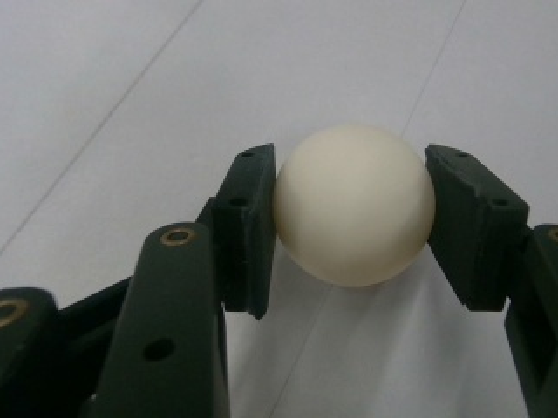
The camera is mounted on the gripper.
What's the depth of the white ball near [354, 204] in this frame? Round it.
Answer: approximately 7 cm
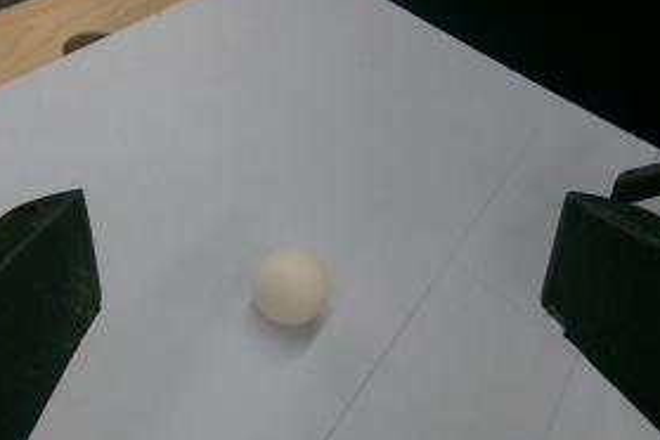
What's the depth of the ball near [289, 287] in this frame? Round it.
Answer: approximately 25 cm
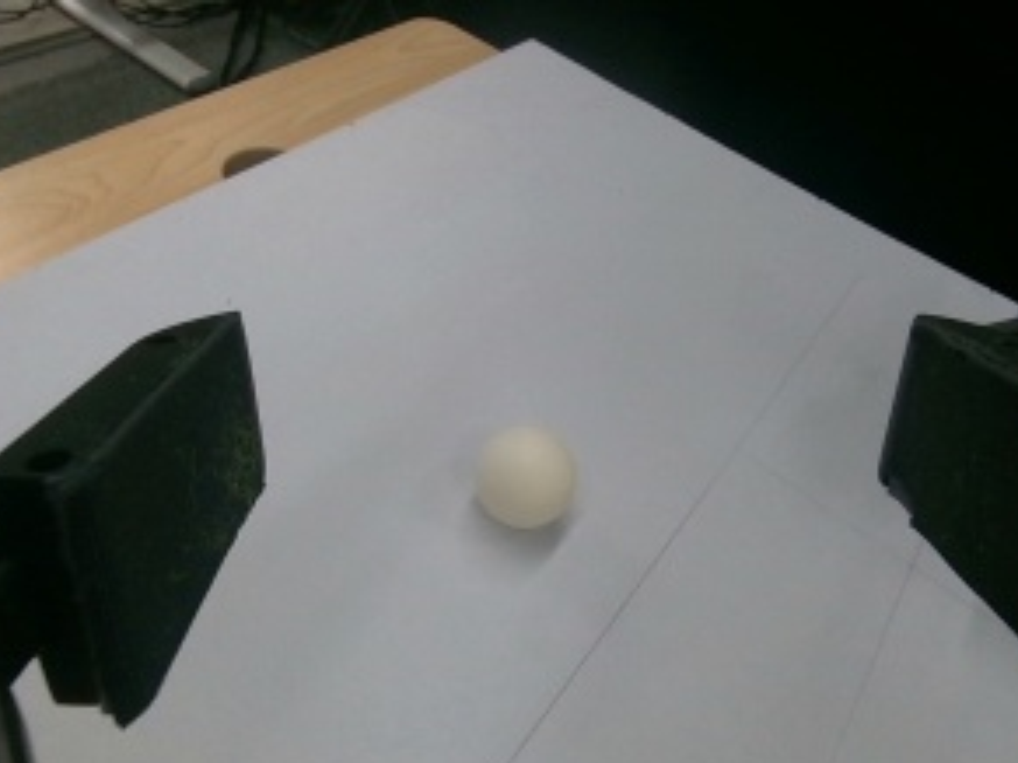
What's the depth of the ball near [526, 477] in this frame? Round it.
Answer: approximately 28 cm
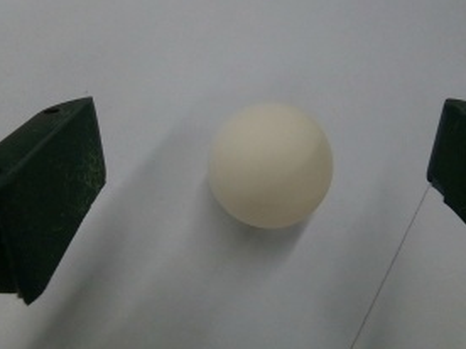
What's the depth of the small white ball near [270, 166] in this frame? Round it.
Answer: approximately 10 cm
